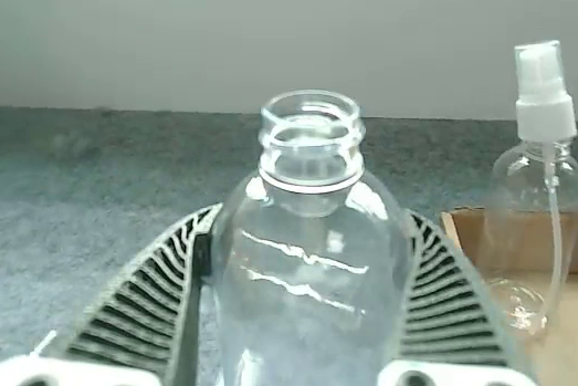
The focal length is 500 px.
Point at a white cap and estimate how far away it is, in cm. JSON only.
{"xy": [544, 106], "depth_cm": 21.3}
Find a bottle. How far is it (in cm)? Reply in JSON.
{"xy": [313, 237], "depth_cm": 10.9}
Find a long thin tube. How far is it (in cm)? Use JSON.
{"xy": [548, 150], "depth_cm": 21.7}
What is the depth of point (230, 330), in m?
0.12
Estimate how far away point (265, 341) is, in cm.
11.1
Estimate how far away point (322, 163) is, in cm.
10.8
